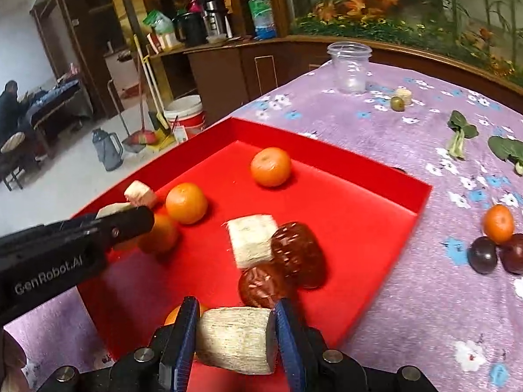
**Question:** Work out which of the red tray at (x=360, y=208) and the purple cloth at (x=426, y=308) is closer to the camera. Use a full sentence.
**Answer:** Of the red tray at (x=360, y=208) and the purple cloth at (x=426, y=308), the one in front from the camera's view is the purple cloth.

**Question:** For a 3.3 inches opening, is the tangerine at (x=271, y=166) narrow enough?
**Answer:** Yes.

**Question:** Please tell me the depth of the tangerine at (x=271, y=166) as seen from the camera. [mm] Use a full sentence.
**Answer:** The camera sees the tangerine at (x=271, y=166) at a depth of 226 millimeters.

